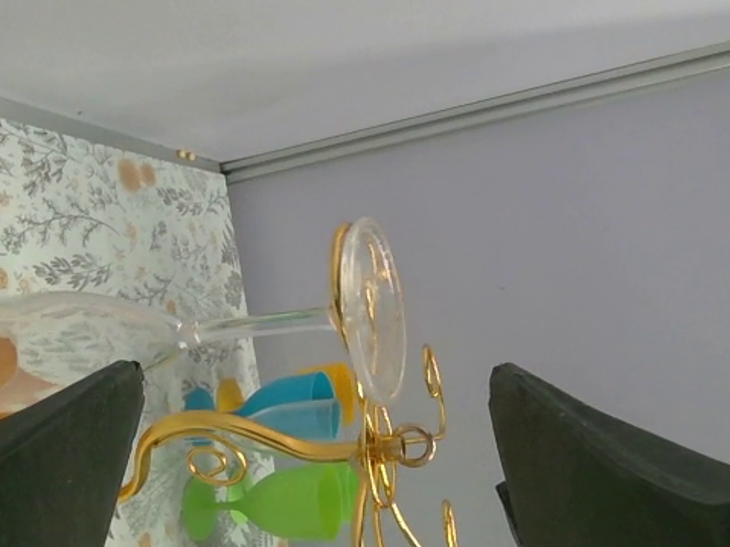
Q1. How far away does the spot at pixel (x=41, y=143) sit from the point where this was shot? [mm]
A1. The spot at pixel (x=41, y=143) sits about 540 mm away.

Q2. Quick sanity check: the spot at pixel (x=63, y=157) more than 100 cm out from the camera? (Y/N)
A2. N

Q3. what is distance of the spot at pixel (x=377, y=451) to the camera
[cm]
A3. Somewhere near 28.7 cm.

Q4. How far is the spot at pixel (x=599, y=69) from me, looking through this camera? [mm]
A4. 792 mm or so.

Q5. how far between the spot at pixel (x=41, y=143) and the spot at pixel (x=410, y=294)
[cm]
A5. Close to 54.8 cm.

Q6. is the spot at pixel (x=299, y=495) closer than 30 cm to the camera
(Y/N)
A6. N

